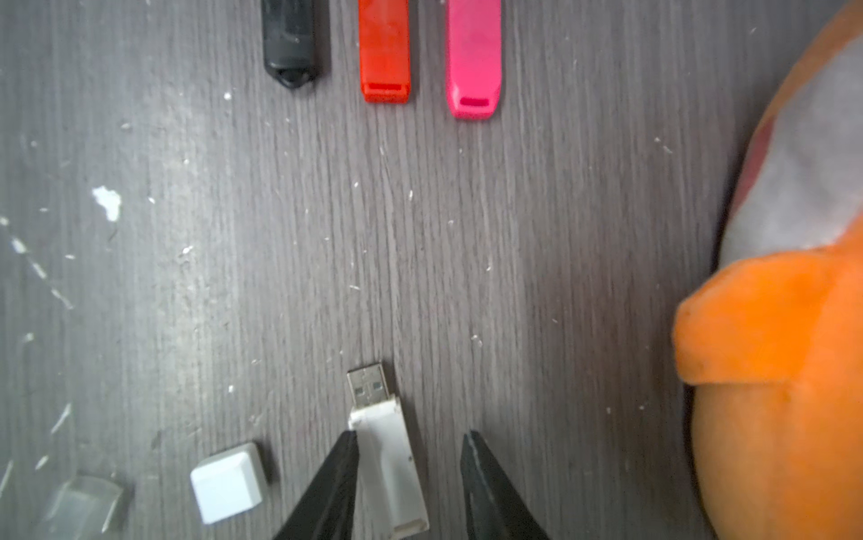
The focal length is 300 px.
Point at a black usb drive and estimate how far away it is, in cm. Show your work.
Location: (289, 55)
Endpoints: (263, 44), (314, 43)
Size in pixels = sqrt((314 - 263)**2 + (44 - 43)**2) = 51 px
True size ~ 1.6 cm
Depth = focal length * true size / size in pixels = 300 * 1.6 / 51 = 9.4 cm
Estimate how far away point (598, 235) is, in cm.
11.9
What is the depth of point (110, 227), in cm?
9.8
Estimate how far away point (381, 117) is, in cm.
10.9
